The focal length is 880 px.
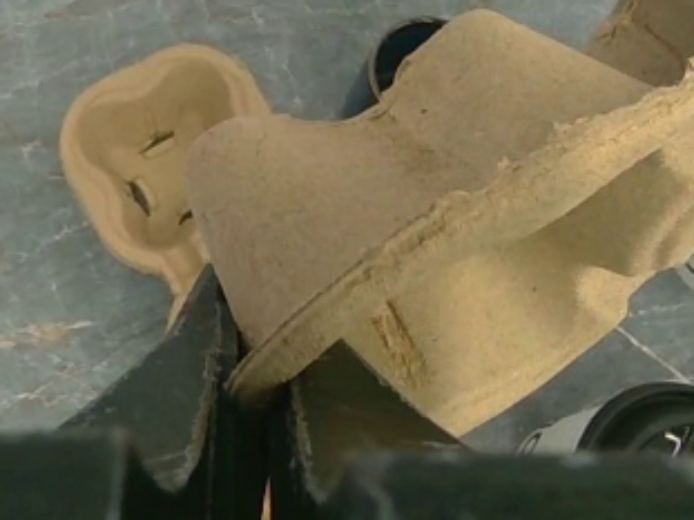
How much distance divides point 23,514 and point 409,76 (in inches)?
4.39

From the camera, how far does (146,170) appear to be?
1.503 feet

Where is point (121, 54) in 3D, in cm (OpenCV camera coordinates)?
(-12.9, -11.8, 48.5)

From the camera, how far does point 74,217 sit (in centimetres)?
46.2

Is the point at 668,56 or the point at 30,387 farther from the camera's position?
the point at 30,387

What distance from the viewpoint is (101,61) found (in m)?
0.482

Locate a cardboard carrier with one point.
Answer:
[500,168]

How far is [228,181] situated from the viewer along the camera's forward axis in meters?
0.121

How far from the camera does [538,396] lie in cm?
49.2

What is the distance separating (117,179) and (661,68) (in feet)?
1.051

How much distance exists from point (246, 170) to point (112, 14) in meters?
0.410

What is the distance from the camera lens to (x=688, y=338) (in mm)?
516

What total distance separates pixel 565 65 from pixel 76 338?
0.374m

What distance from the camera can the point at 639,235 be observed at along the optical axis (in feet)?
0.510

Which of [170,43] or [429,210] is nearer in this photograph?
[429,210]

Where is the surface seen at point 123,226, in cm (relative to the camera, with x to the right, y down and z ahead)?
(-10.6, -1.6, 41.0)

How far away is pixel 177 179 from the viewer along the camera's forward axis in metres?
0.462

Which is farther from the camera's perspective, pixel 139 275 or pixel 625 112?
pixel 139 275
